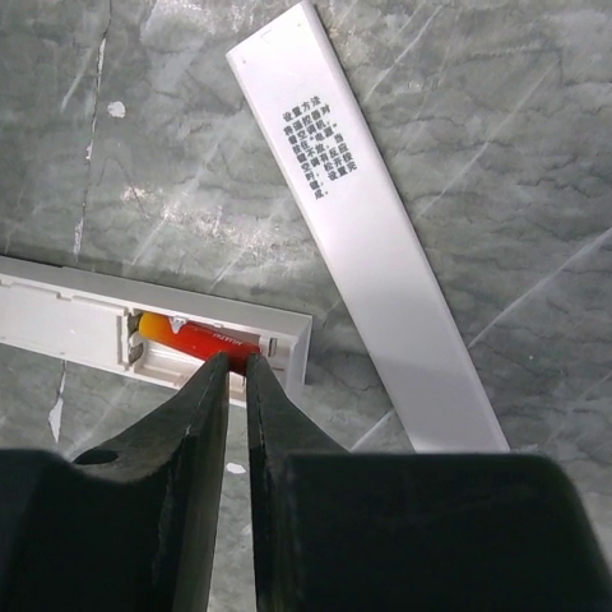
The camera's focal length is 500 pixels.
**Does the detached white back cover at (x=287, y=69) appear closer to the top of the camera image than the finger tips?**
Yes.

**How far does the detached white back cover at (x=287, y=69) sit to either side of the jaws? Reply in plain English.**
It comes to 1.4 centimetres right.

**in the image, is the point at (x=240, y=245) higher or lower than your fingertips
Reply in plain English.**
The point at (x=240, y=245) is higher in the image.

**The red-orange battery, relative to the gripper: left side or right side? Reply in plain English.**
Easy: left.

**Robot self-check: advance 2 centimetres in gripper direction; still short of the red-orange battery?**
no

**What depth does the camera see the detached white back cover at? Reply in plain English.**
Somewhere near 14.3 centimetres.

